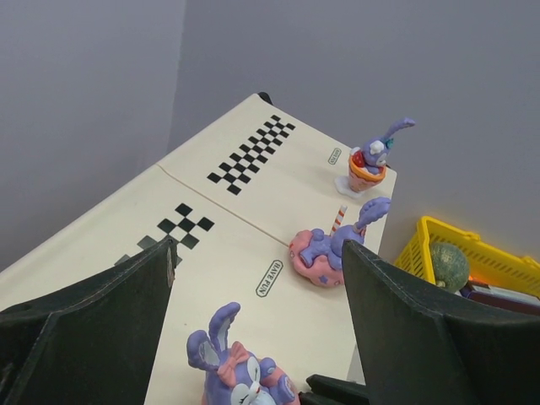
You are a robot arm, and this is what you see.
46 centimetres — is pixel [183, 176] closer than that to the camera?
A: Yes
B: No
A: Yes
How much distance lies between pixel [373, 246] and pixel [520, 113], point to point?
A: 23.0 centimetres
B: 47.9 centimetres
B: 47.9 centimetres
Between pixel [273, 21] and pixel [104, 391], what's closest to the camera?
A: pixel [273, 21]
B: pixel [104, 391]
B: pixel [104, 391]
Please estimate how far pixel [273, 21] lies from pixel [486, 115].
A: 43.2 centimetres
B: 80.2 centimetres
A: 43.2 centimetres
How much farther off is pixel [158, 121] than pixel [373, 246]?
A: 32.7 centimetres
B: 71.9 centimetres
A: 32.7 centimetres
Is pixel [486, 115] at less than 90 centimetres from the camera?
A: No
B: Yes
B: Yes
